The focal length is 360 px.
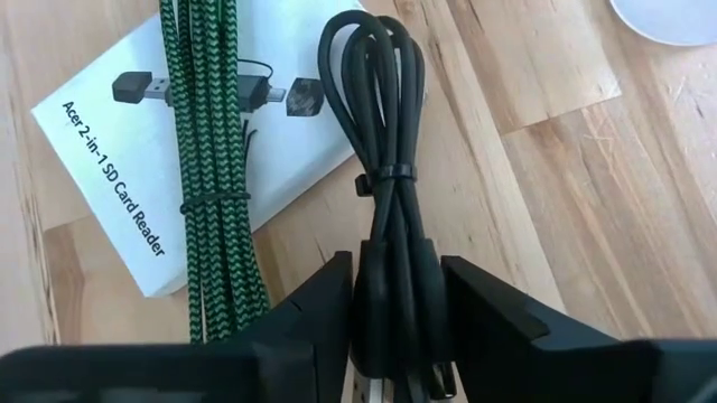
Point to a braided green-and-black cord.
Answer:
(207, 157)

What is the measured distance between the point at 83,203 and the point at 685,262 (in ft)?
0.693

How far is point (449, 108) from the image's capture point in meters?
0.128

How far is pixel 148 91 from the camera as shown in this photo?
12.4 cm

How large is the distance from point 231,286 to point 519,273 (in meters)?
0.090

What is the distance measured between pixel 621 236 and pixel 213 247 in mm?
127

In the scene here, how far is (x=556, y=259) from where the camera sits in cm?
11.7

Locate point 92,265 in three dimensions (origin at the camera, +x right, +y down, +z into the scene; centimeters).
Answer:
(-10.3, 2.3, 13.4)

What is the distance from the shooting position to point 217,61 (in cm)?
11.3

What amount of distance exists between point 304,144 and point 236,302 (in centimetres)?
5.1

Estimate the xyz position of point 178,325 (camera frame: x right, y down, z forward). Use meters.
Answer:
(-0.066, 0.043, 0.127)

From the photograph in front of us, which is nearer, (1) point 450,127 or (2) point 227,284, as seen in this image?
(2) point 227,284

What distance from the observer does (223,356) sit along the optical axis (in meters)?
0.034

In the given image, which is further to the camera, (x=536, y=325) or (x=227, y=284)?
(x=227, y=284)

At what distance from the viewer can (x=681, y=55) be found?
121mm

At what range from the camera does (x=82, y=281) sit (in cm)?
13.4

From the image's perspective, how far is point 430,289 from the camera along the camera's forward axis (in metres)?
0.087

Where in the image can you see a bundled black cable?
(385, 168)

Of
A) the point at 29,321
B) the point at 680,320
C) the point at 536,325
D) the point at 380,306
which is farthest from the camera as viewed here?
the point at 29,321
